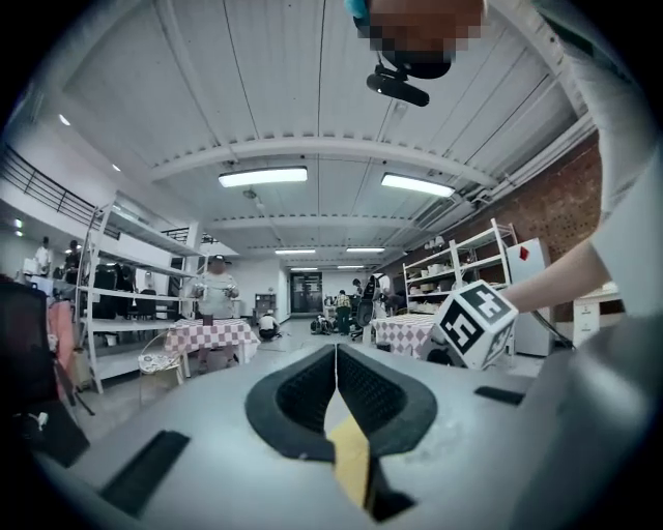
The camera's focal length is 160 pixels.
[INFO] camera proximity the surface at (372, 239) vs the surface at (348, 129): the surface at (348, 129)
[INFO] farther from lens, the surface at (337, 147) or the surface at (363, 211): the surface at (363, 211)
[INFO] nearest pick (the surface at (341, 226), the surface at (295, 246)): the surface at (341, 226)
